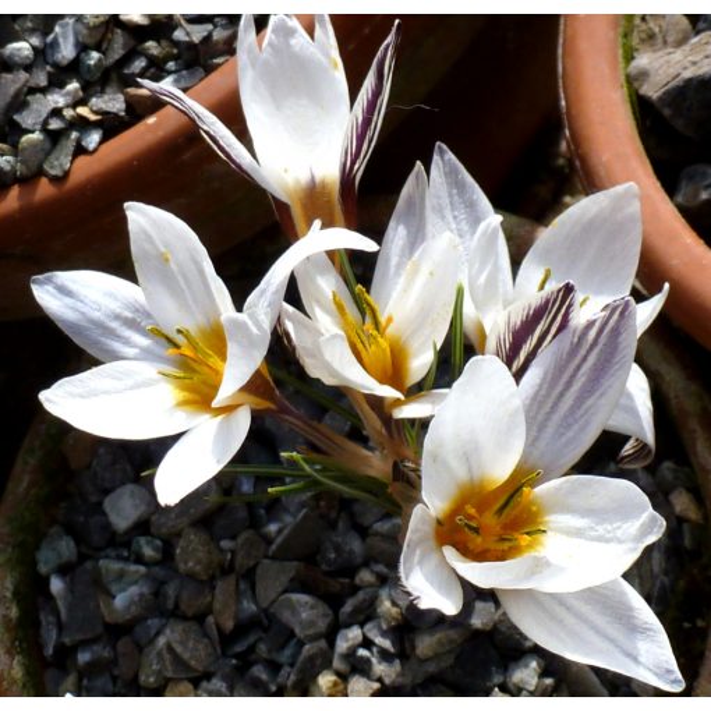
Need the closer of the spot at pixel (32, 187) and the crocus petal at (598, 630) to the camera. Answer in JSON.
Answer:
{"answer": "crocus petal at (598, 630)"}
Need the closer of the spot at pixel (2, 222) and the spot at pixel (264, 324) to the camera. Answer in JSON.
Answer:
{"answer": "spot at pixel (264, 324)"}
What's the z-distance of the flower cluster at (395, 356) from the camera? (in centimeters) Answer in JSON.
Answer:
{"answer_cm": 28.0}
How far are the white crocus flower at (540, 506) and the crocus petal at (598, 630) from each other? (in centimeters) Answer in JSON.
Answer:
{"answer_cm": 2.1}
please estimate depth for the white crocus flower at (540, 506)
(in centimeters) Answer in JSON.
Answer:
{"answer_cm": 26.9}
